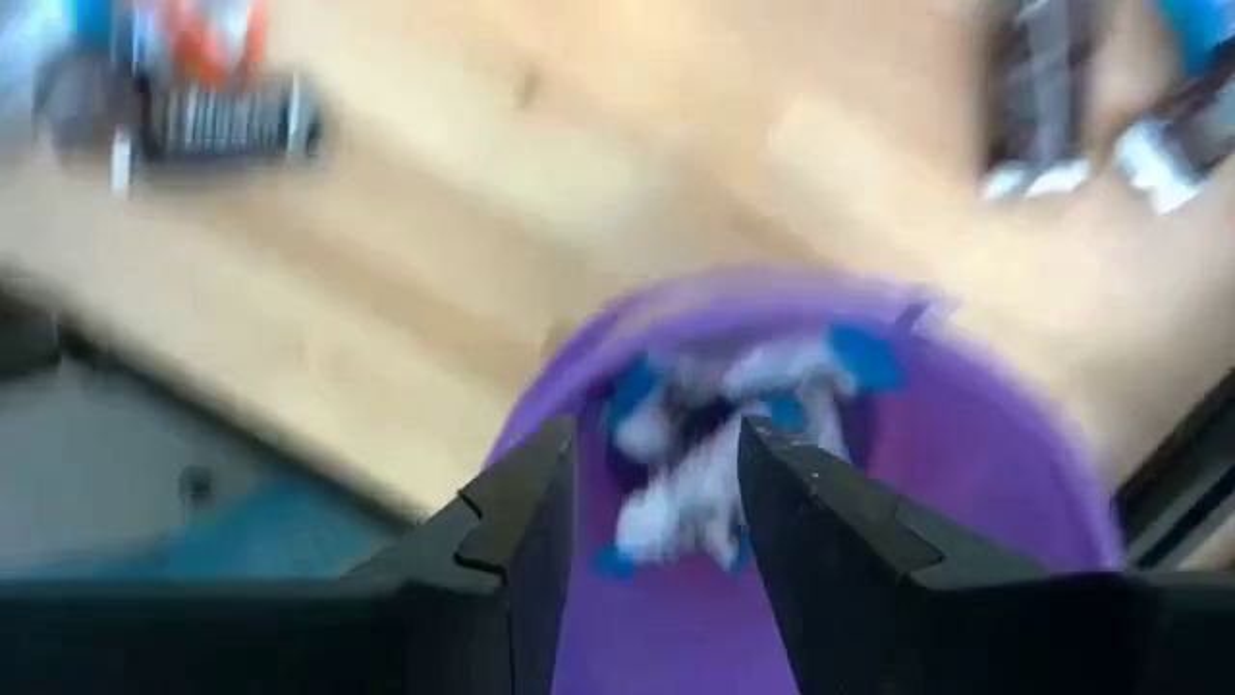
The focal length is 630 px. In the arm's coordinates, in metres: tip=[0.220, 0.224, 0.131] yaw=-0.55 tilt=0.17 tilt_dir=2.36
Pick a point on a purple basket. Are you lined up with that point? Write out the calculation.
Purple basket: at (666, 634)
Going straight down, the gripper lands at: (700, 280)
Gap right in the image ~ -0.002 m
Gap up in the image ~ -0.098 m
Image right, in the arm's axes = (cos(yaw), sin(yaw)) = (cos(-0.55), sin(-0.55)) = (0.853, -0.523)
Image up, in the arm's axes = (-sin(yaw), cos(yaw)) = (0.523, 0.853)
Move = gap right * image right + gap up * image up = -0.002 * (0.853, -0.523) + (-0.098) * (0.523, 0.853) = (-0.053, -0.083) m
Target = tip + move = (0.220, 0.224) + (-0.053, -0.083) = (0.167, 0.141) m
Length of the move = sqrt((-0.053)**2 + (-0.083)**2) = 0.098 m
Lined up (within 0.02 m)? 0.098 >= 0.02, so no
